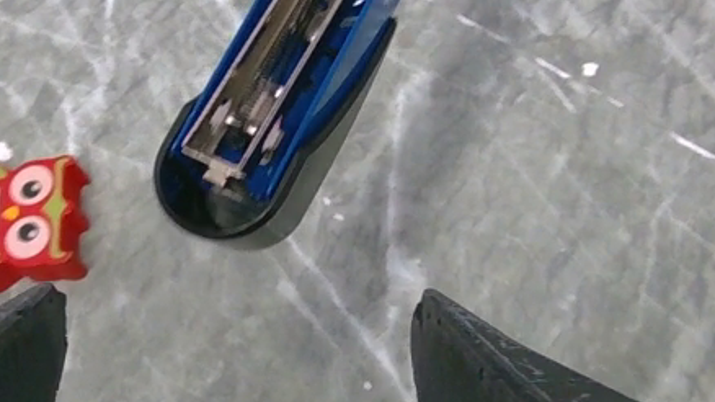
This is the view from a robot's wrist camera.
<question>Is the red owl toy less than 2.8 in away from the gripper tips or not? True or false?</question>
<answer>false</answer>
<question>With 0.95 in more along my pointing direction, would I still be short of the long blue stapler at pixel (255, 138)? True or false?</question>
<answer>false</answer>
<question>Please check if the fingers are aligned to the long blue stapler within 0.9 in. True or false?</question>
<answer>false</answer>
